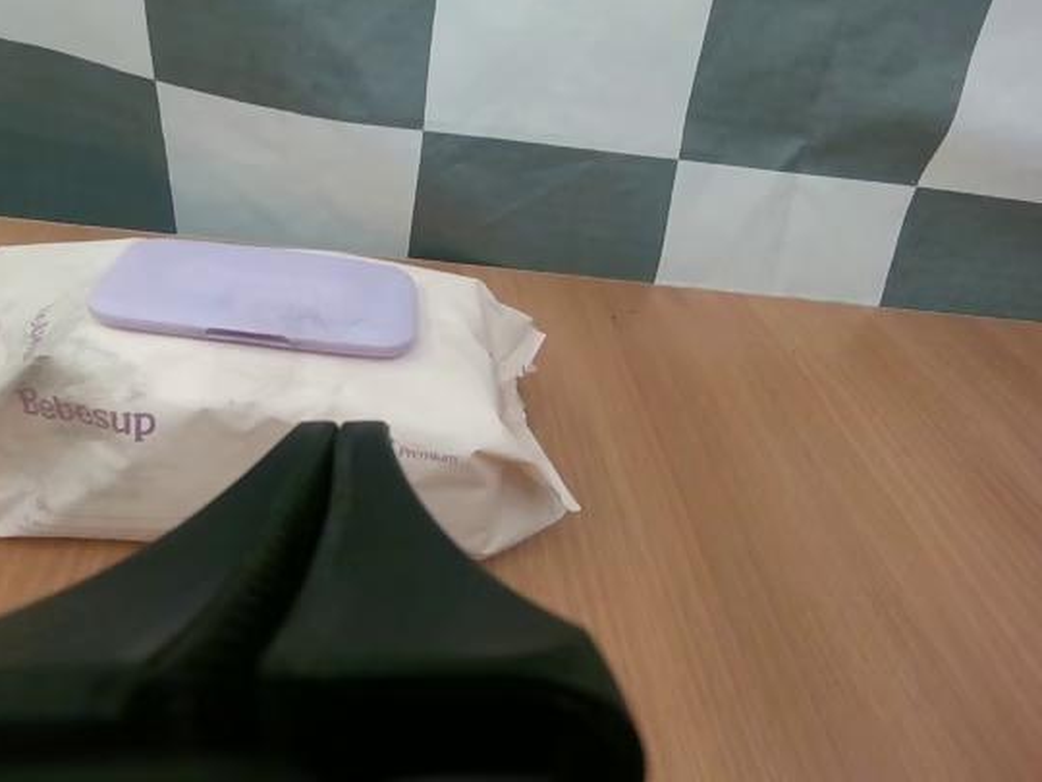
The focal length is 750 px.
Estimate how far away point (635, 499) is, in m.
0.310
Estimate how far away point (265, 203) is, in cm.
44.1
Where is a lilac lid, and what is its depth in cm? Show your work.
Position in the image: (255, 294)
Edge pixels: (102, 277), (417, 315)
Size in pixels = sqrt((417 - 102)^2 + (315 - 277)^2) = 317 px
True size ≈ 10.8 cm
Depth = focal length * true size / size in pixels = 750 * 10.8 / 317 = 25.6 cm
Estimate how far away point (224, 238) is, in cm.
45.4
